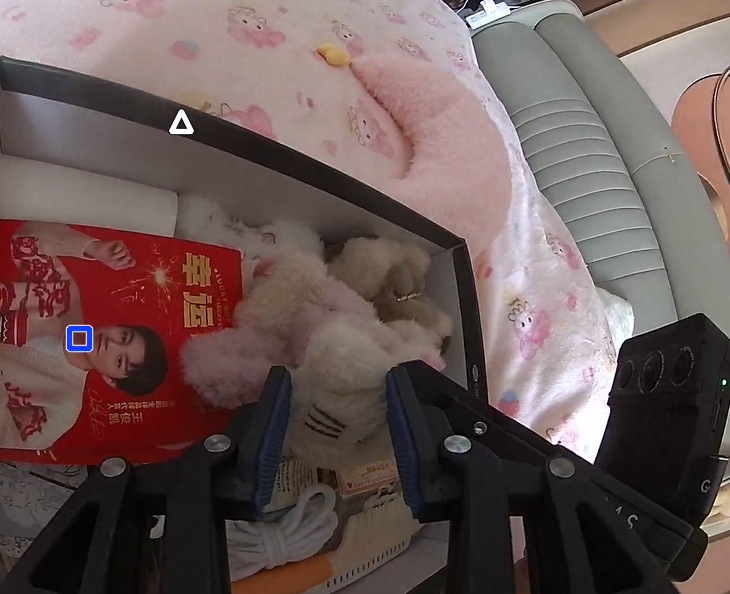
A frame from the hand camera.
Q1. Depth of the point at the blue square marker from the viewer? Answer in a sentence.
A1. The point at the blue square marker sits about 9.9 cm away.

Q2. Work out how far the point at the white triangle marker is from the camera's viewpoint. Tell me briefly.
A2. Looks like 11.0 cm.

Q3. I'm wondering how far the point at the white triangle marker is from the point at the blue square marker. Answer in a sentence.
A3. It comes to 9.2 cm.

